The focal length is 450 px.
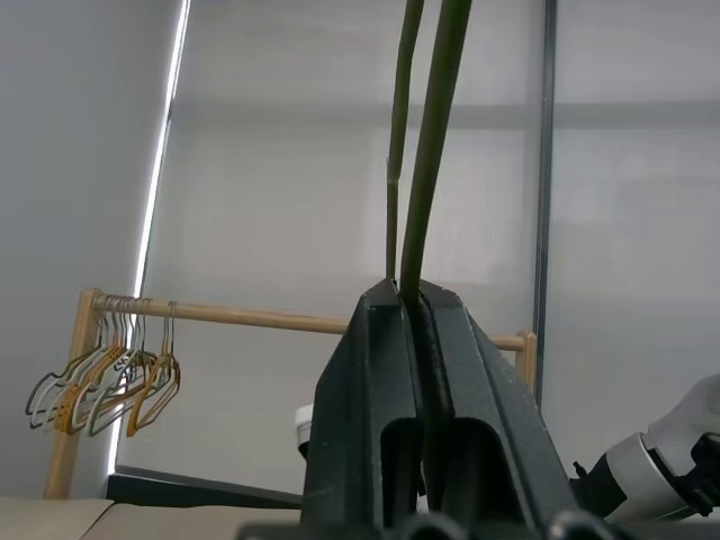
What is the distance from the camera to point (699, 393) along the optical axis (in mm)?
328

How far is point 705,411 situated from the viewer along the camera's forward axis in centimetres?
31.9

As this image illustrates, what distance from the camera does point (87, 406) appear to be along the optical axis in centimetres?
60.8

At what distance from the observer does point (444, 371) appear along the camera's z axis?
6.7 centimetres

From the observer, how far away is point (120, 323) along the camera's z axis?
0.746 metres

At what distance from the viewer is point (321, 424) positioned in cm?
6.6

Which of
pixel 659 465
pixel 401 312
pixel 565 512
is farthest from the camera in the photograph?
pixel 659 465

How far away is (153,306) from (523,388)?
0.757 m

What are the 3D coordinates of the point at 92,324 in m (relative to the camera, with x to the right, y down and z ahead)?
(-0.441, 0.087, 0.725)

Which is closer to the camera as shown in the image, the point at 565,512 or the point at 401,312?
the point at 565,512

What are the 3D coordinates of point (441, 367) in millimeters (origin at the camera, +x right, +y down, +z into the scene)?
(13, 15, 67)

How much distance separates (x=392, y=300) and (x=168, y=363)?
82.8 cm

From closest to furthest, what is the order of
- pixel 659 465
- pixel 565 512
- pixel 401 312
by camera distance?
pixel 565 512 → pixel 401 312 → pixel 659 465

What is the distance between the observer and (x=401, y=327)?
74 millimetres

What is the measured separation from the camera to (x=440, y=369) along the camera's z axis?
2.65 inches

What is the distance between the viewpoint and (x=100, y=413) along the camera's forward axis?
623 mm

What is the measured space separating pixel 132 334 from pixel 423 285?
2.577 ft

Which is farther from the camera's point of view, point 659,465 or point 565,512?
point 659,465

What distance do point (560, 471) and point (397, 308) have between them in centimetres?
3.5

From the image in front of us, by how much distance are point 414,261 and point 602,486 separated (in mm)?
366

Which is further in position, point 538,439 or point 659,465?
point 659,465

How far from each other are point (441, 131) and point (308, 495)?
0.187ft

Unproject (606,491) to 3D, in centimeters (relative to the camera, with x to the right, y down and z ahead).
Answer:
(19.6, 17.4, 34.6)
